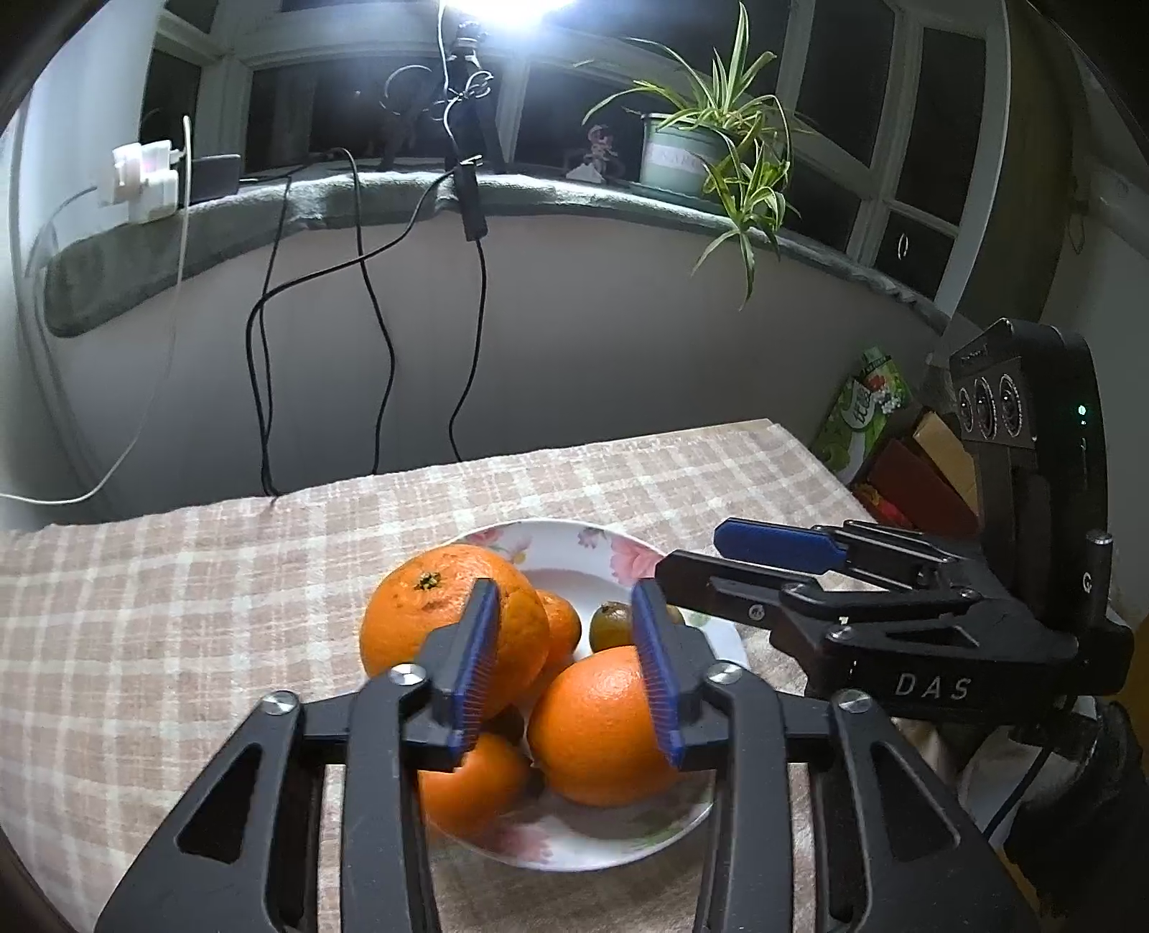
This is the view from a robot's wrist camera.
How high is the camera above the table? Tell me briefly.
The camera is 211 millimetres above the table.
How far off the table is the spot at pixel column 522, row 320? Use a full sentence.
The spot at pixel column 522, row 320 is 58 millimetres above the table.
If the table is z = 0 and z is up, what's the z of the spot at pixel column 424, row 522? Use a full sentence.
Relative to the table, the height of the spot at pixel column 424, row 522 is 0 millimetres.
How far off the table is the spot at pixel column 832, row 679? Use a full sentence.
The spot at pixel column 832, row 679 is 131 millimetres above the table.
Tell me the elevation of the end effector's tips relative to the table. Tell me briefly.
The tool tip's height over the table is 102 millimetres.
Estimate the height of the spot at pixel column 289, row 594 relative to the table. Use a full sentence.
The spot at pixel column 289, row 594 is 0 millimetres above the table.
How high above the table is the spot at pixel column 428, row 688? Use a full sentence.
Measured up from the table, the spot at pixel column 428, row 688 is at 127 millimetres.
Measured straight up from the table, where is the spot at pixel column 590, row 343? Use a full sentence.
Relative to the table, the height of the spot at pixel column 590, row 343 is 32 millimetres.
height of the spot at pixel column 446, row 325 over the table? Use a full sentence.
Measured up from the table, the spot at pixel column 446, row 325 is at 55 millimetres.
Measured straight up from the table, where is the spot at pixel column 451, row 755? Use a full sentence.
Measured up from the table, the spot at pixel column 451, row 755 is at 128 millimetres.
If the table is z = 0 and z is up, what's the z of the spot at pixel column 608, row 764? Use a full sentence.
The spot at pixel column 608, row 764 is 57 millimetres above the table.
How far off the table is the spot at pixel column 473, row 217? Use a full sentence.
The spot at pixel column 473, row 217 is 162 millimetres above the table.
